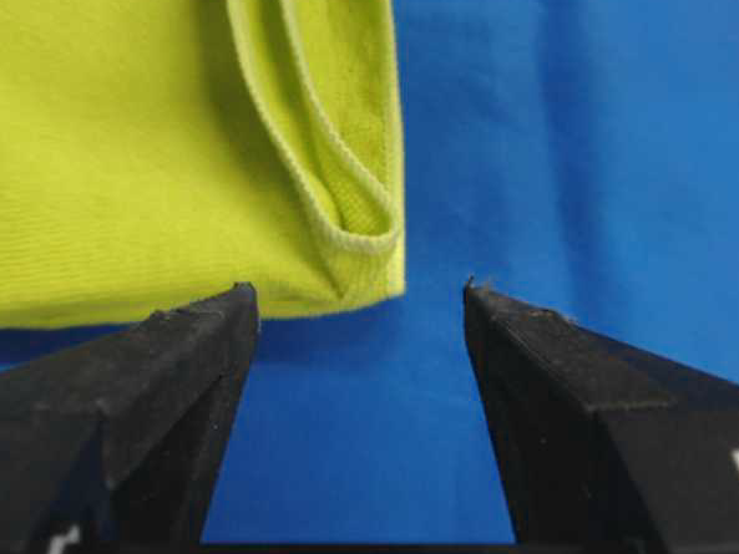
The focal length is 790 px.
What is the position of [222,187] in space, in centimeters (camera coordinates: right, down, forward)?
(-4.3, -2.6, 22.9)

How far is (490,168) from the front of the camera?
24.4cm

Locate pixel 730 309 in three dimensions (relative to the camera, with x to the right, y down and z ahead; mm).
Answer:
(105, 9, 231)

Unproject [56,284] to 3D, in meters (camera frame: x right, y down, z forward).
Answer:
(-0.087, 0.002, 0.219)

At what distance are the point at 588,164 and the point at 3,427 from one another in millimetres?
201

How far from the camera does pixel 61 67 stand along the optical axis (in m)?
0.240

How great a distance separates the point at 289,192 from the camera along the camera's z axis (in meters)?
0.219

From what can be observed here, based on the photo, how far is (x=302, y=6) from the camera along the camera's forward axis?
0.226 metres

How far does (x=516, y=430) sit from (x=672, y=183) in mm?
145

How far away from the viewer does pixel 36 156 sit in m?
0.229

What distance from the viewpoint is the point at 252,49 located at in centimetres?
21.4

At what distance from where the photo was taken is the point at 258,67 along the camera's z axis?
0.213 m

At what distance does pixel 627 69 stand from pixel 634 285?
0.228ft

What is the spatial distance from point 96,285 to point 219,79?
73 millimetres

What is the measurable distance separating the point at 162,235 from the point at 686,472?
0.577 ft

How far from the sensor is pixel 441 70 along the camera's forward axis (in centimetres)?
25.1

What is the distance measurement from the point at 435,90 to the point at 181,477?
0.164 metres

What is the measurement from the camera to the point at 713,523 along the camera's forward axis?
0.211ft
